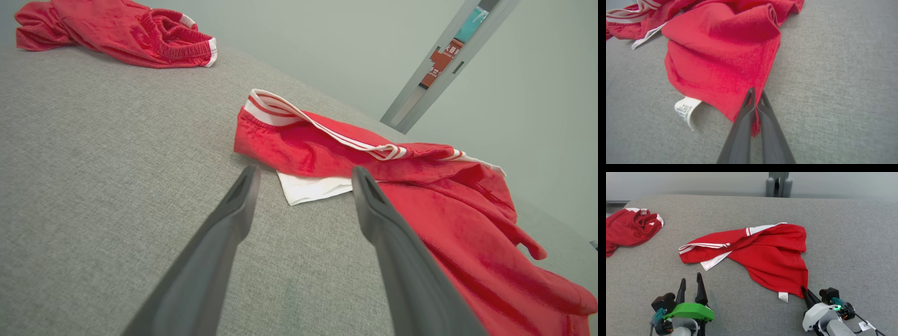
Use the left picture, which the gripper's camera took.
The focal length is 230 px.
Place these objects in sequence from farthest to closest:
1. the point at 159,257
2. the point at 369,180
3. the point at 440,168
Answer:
the point at 440,168 > the point at 159,257 > the point at 369,180

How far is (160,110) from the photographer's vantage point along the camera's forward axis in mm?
228

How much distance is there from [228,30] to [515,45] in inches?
30.09

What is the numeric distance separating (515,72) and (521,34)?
0.303 ft

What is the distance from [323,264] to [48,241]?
183mm

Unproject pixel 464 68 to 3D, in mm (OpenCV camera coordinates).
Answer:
(436, -244, 591)

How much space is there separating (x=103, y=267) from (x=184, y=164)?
91 mm

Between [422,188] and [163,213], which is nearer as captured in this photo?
[163,213]

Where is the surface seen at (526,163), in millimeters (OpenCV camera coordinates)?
(724, 9, 702)

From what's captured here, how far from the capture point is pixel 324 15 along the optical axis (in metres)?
0.601

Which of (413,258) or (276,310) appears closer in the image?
(413,258)

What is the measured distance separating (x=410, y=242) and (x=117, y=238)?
0.172 metres

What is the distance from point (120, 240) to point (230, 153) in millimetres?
109

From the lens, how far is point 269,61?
2.312ft

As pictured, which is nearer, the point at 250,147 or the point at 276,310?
the point at 276,310

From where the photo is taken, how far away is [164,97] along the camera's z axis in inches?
9.59

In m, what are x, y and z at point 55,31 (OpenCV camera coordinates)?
(-0.278, -0.148, 0.242)

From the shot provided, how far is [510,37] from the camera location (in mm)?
528

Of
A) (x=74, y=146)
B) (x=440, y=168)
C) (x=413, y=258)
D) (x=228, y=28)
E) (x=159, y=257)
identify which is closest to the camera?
(x=413, y=258)

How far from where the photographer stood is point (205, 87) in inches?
11.19

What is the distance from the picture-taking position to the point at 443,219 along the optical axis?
0.233 m

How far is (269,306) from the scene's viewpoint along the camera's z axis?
0.492ft

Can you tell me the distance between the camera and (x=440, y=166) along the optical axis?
0.242 m
